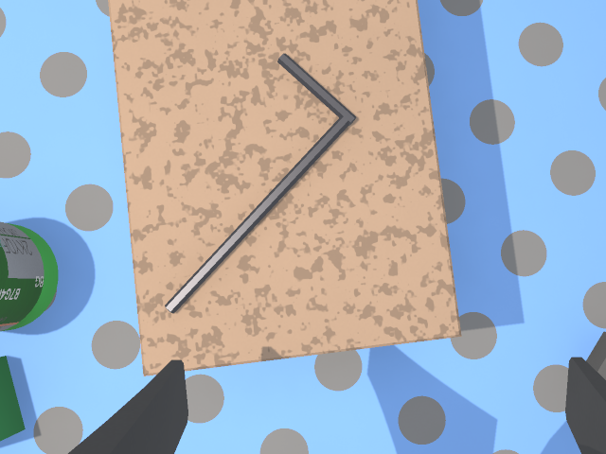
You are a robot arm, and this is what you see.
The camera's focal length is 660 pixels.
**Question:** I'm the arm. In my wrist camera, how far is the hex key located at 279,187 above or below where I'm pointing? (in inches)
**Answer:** up 1.5 inches

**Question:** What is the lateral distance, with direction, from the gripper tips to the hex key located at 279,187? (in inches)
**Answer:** left 1.2 inches

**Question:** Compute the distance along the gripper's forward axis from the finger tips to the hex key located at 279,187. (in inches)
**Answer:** 2.1 inches

